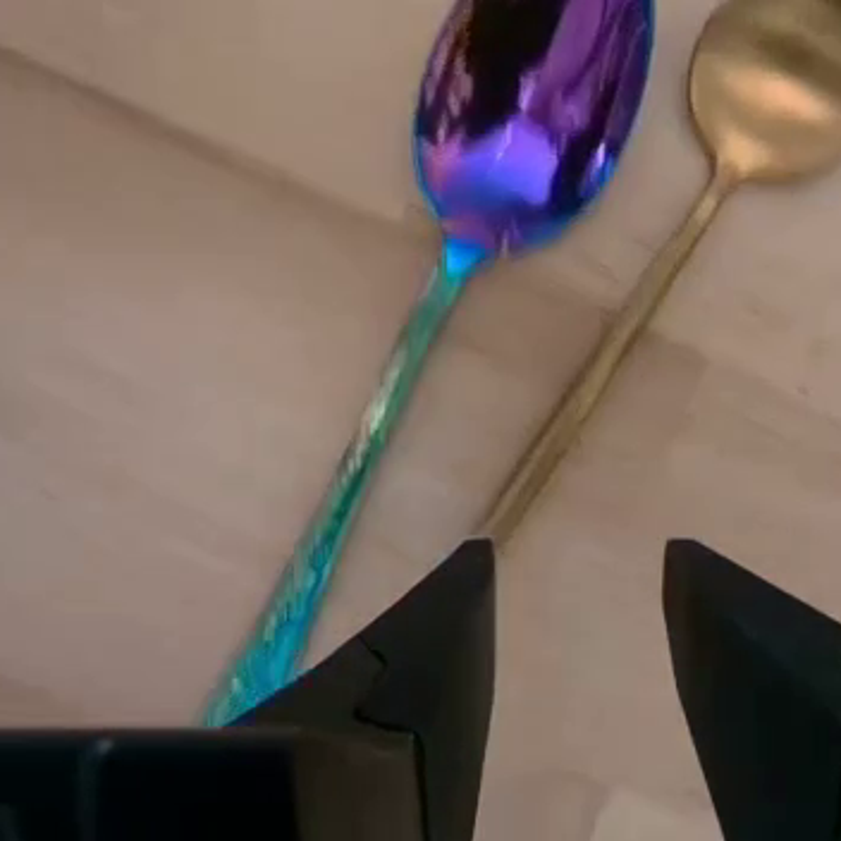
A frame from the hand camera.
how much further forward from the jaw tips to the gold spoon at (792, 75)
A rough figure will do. ~7 centimetres
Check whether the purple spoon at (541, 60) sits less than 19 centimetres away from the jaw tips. yes
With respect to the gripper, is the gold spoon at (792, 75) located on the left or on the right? right
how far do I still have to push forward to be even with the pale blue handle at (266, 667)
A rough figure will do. ~4 centimetres
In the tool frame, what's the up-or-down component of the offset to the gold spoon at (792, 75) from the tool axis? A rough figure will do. 7 centimetres up
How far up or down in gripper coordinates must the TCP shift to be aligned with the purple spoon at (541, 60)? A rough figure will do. 7 centimetres up
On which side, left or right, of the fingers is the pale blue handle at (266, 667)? left
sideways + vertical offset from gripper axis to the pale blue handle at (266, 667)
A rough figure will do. 6 centimetres left, 5 centimetres down
